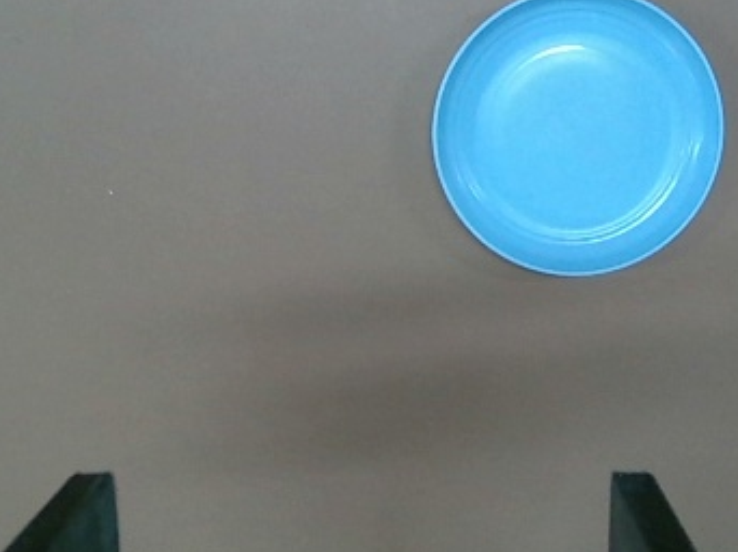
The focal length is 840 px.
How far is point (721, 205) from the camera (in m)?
0.595
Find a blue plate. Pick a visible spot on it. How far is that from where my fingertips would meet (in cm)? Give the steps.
Where the fingertips would meet: at (366, 491), depth ≈ 16.4 cm
Blue plate: at (577, 123), depth ≈ 58.3 cm
Ahead = object depth − fingertip depth = 58.3 − 16.4 = 41.9 cm
Right of the fingertips ≈ 12.0 cm
Down from the fingertips ≈ -9.8 cm
Total distance = √(ahead² + right² + down²) = √(41.9² + 12.0² + (-9.8)²) = 44.7 cm
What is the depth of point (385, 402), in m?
0.618
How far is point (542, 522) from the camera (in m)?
0.625
